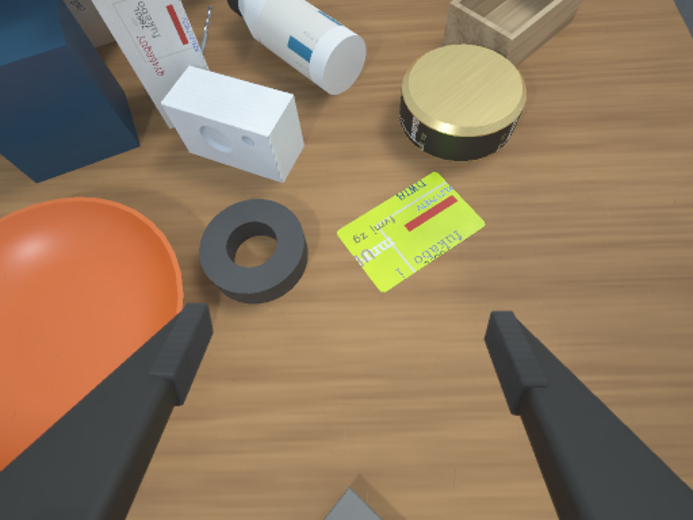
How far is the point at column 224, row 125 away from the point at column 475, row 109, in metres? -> approximately 0.164m
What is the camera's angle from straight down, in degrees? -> approximately 25°
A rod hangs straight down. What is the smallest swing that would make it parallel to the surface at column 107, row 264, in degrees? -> approximately 68°
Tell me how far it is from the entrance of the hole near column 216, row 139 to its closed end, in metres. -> approximately 0.004m
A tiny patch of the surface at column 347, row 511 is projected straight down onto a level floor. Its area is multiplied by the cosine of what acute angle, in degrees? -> approximately 0°
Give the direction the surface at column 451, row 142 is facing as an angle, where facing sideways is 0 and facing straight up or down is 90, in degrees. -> approximately 0°
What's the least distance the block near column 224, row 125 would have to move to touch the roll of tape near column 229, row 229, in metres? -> approximately 0.026m
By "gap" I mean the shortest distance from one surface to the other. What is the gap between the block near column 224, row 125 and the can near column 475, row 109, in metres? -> approximately 0.074m
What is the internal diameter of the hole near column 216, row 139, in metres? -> approximately 0.025m
